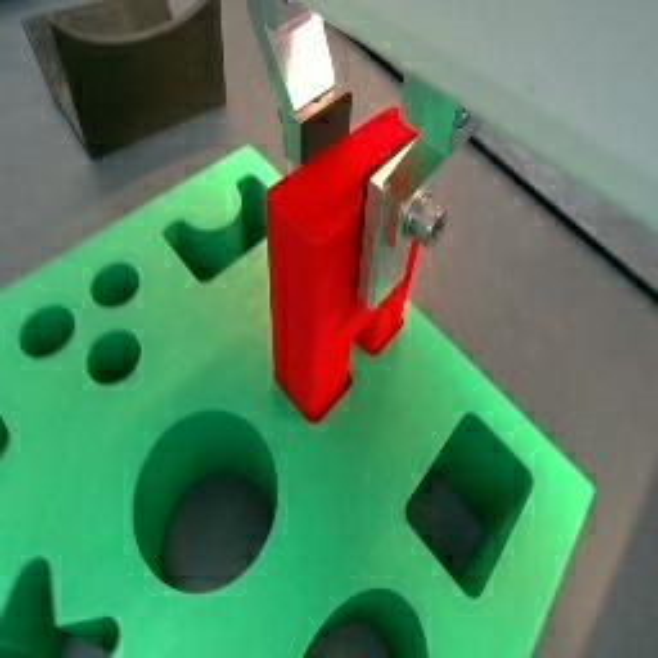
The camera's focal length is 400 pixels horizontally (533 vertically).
Prompt: Can you tell how far point (62, 50) is from the camera?
Response: 26.0 centimetres

Prompt: Quick one: depth of the green board seen at (335, 515)?
Response: 15.2 centimetres

Prompt: Checking: how far is point (345, 212) from my camera right now?
Response: 12.1 centimetres

Prompt: At what distance from the camera does point (654, 440) appear?
Response: 24.0 centimetres

